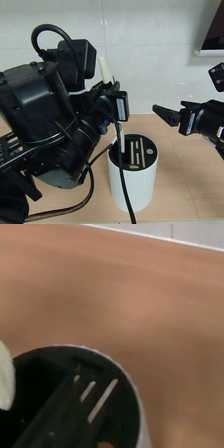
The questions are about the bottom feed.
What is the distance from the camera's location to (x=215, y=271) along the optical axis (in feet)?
2.144

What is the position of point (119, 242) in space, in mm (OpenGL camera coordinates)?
(13, 195, -749)

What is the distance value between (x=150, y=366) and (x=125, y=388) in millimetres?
234

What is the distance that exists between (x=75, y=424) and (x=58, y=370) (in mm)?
57

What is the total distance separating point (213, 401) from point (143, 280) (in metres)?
0.271

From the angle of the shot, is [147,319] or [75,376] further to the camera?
[147,319]

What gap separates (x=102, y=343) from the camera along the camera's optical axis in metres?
0.581

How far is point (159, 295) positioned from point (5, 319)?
0.933 feet

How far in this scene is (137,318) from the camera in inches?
23.92

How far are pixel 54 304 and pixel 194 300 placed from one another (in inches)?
9.82

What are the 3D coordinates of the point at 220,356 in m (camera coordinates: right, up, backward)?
(0.153, -0.029, -0.533)

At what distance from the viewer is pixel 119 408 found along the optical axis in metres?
0.300

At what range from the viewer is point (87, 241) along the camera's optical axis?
2.546 ft

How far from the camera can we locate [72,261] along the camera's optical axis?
0.747 meters

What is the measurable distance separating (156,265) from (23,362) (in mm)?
433

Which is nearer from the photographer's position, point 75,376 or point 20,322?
point 75,376

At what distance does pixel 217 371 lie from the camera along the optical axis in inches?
20.39

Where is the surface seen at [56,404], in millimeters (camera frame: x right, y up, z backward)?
(-46, -56, -297)

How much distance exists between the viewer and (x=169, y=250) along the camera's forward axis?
2.300ft

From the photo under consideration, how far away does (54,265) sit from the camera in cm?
74.9
